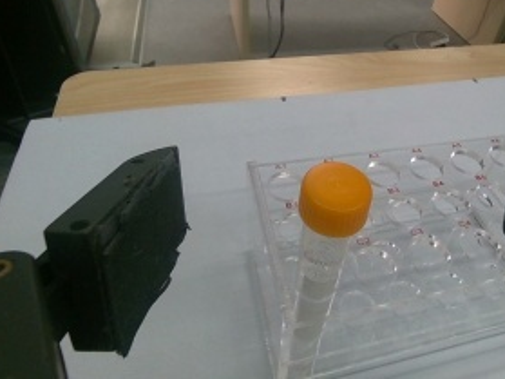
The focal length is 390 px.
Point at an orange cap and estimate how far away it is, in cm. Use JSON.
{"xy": [337, 193], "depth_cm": 11.1}
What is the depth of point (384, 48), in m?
1.901
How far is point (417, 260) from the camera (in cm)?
15.7
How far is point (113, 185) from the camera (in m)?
0.075
